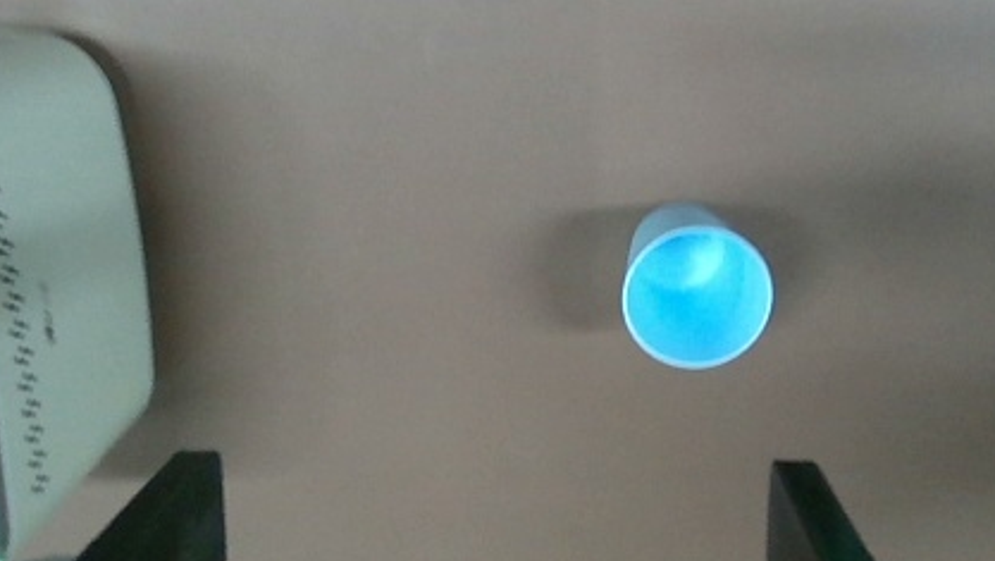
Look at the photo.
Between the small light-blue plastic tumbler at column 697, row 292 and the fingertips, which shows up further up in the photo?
the small light-blue plastic tumbler at column 697, row 292
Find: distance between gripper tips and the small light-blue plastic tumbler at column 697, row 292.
15.8 in
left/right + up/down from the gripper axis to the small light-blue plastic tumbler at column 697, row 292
3.7 in right, 2.0 in down
